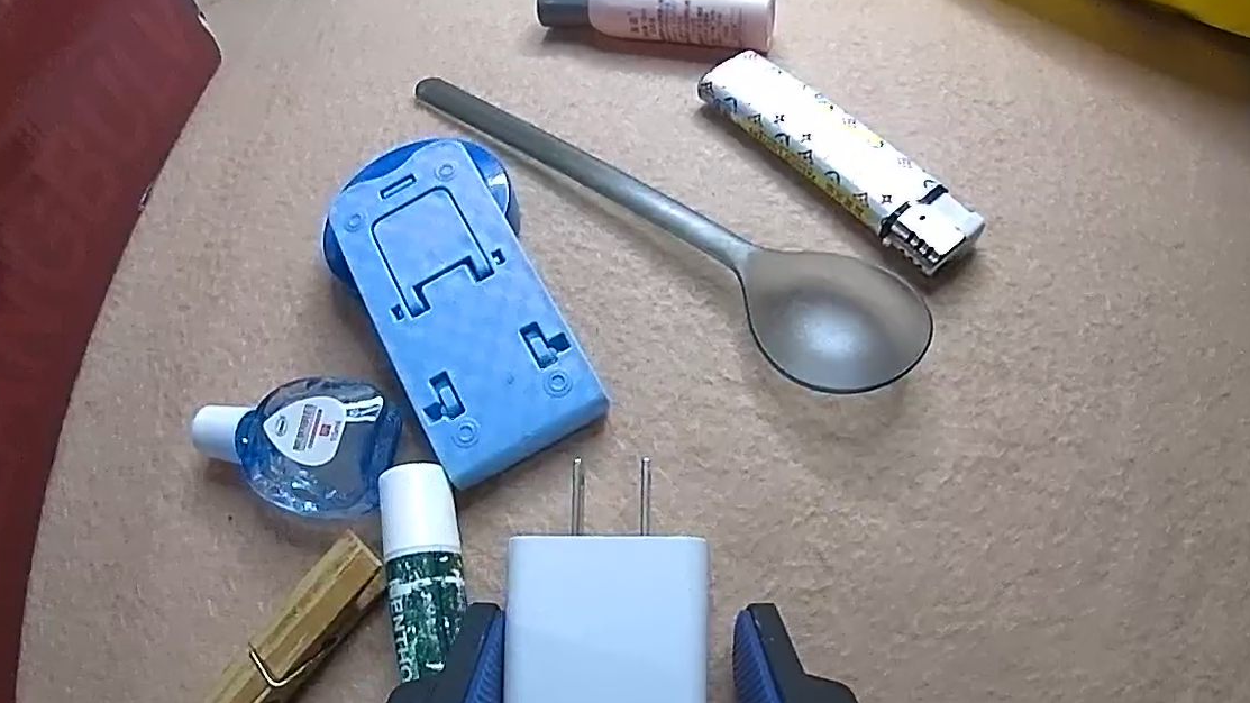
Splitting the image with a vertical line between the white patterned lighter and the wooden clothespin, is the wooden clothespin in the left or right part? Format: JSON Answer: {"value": "left"}
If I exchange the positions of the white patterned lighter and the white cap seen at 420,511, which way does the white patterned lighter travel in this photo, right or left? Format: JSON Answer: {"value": "left"}
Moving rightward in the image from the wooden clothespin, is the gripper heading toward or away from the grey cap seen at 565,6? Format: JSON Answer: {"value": "toward"}
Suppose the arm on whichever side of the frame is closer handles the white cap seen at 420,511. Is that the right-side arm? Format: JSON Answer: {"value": "no"}
